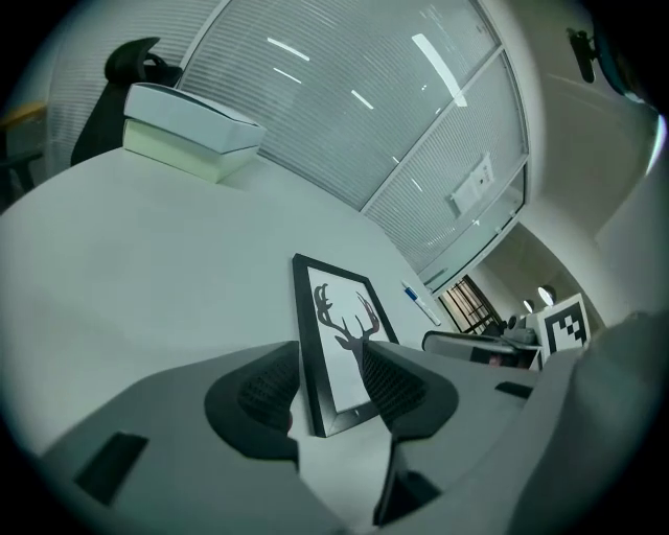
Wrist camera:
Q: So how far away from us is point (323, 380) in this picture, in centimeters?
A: Point (323, 380) sits about 11.8 centimeters away.
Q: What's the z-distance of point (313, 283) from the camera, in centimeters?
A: 20.5 centimeters from the camera.
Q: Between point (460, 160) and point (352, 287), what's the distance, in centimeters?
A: It comes to 125.8 centimeters.
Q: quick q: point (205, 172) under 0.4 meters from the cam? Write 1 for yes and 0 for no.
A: 1
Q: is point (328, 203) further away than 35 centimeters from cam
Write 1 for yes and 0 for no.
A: 1
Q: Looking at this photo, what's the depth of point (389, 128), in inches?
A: The depth is 24.4 inches.
